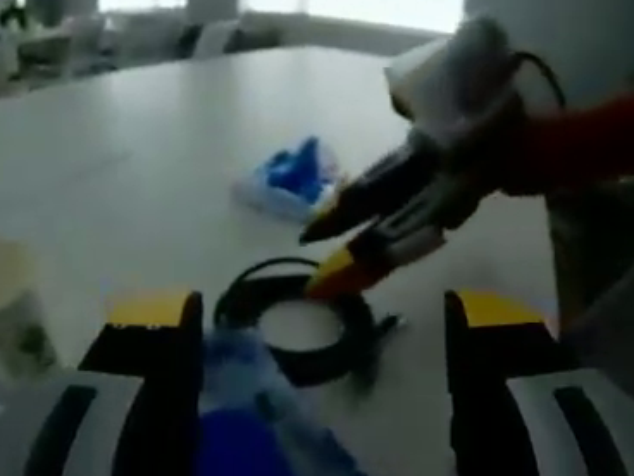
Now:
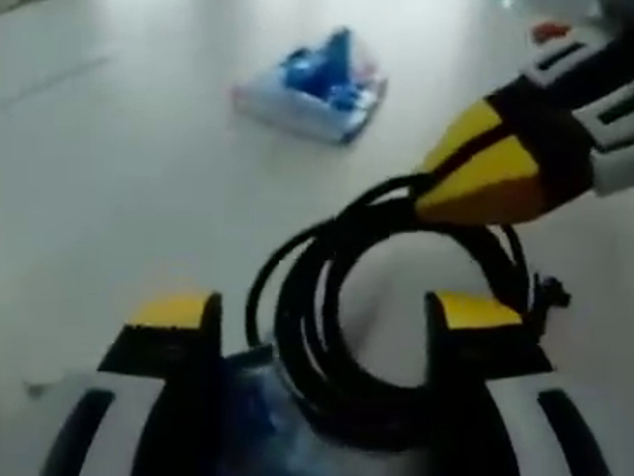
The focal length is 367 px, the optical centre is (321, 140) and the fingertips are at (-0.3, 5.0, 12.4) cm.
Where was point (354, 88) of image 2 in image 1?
[320, 183]
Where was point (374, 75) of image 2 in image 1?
[337, 172]
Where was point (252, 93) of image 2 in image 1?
[247, 188]
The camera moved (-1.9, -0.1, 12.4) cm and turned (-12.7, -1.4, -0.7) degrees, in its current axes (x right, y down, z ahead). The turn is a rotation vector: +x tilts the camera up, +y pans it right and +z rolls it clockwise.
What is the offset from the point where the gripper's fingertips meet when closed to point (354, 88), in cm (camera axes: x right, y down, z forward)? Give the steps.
Match in image 1: (320, 183)
Lens distortion: small
Corrected for the turn = (320, 183) rotated by (12.7, 1.4, 0.7) degrees = (329, 101)
Parallax in x = 329 - 354 = -25 px
Pixels from centre = 329 - 321 = 8 px
Depth = (focal length · move right - pixels from centre · move ahead) / parallax = (367 · (-1.9) - 8 · 12.4) / (-25) = (-697.3 - 99.2) / (-25) = -796.5 / (-25) = 31.9 cm
Right of the camera = (x - centre x) · depth / focal length = (354 - 321) · 31.9 / 367 = 2.9 cm
Down from the camera = (y - centre y) · depth / focal length = (88 - 140) · 31.9 / 367 = -4.5 cm
From the fingertips = (right, down, depth) - fingertips = (2.9, -4.5, 31.9) - (-0.3, 5.0, 12.4) = (3.2, -9.5, 19.5) cm
Would closing now pinch that exact spot? no
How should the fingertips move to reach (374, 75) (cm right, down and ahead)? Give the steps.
Match in image 1: (337, 172)
Lens distortion: small
Corrected for the turn = (337, 172) rotated by (12.7, 1.4, 0.7) degrees = (346, 91)
Parallax in x = 346 - 374 = -28 px
Pixels from centre = 346 - 321 = 25 px
Depth = (focal length · move right - pixels from centre · move ahead) / parallax = (367 · (-1.9) - 25 · 12.4) / (-28) = (-697.3 - 310) / (-28) = -1007.3 / (-28) = 36.0 cm
Right of the camera ≈ 5.4 cm
Down from the camera ≈ -6.6 cm
From the fingertips = (right, down, depth) - fingertips = (5.4, -6.6, 36.0) - (-0.3, 5.0, 12.4) = (5.7, -11.6, 23.6) cm
Would closing now pinch that exact spot? no
